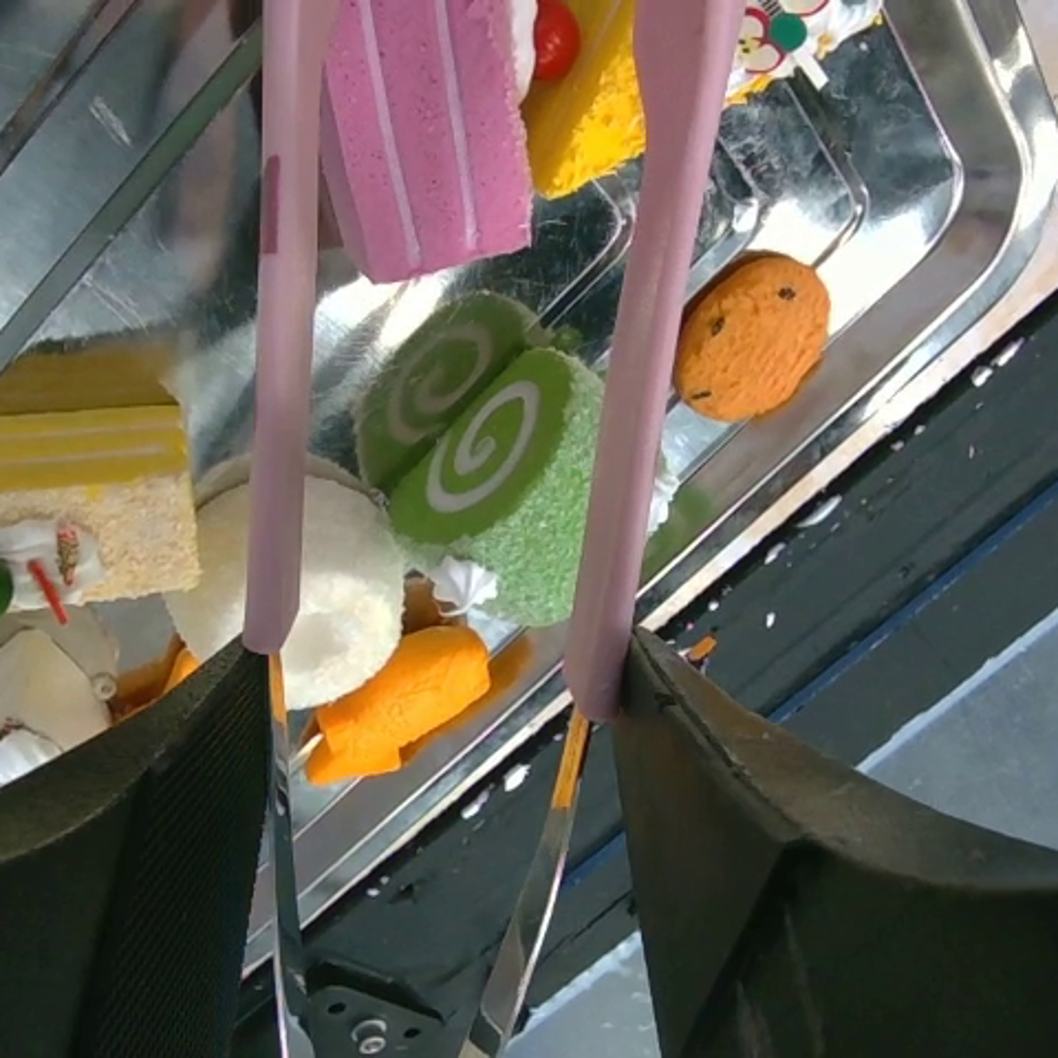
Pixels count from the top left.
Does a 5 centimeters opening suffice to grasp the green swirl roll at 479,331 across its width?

Yes.

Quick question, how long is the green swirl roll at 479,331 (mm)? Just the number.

51

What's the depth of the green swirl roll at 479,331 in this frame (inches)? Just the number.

8.6

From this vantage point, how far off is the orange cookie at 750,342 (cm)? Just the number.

23.2

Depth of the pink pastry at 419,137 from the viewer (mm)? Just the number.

163

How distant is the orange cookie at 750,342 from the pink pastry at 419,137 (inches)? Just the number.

4.2

